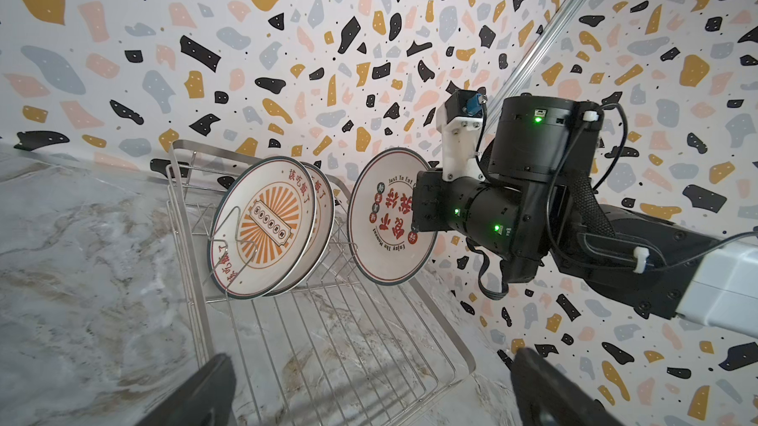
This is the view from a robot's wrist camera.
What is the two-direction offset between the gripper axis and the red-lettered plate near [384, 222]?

1.9 centimeters to the right, 13.9 centimeters down

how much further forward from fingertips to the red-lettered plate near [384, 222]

~32.6 centimeters

